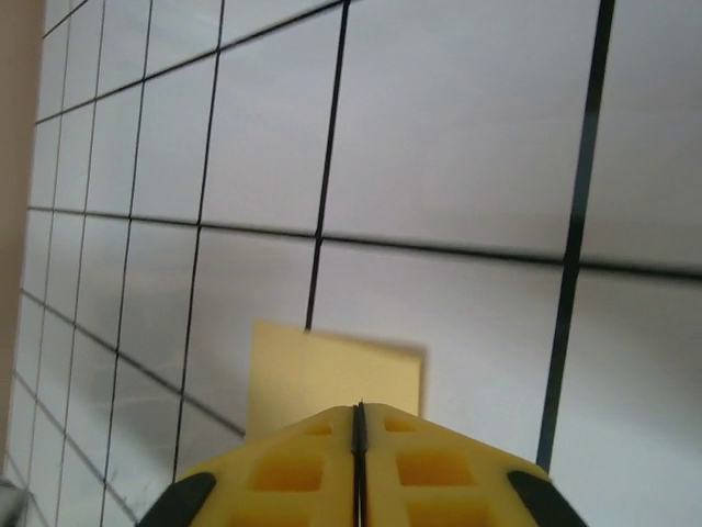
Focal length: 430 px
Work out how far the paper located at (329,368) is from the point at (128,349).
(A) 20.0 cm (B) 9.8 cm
A
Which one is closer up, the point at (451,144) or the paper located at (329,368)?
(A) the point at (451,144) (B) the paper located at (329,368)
A
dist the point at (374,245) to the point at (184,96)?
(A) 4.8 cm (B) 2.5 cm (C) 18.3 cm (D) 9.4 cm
C
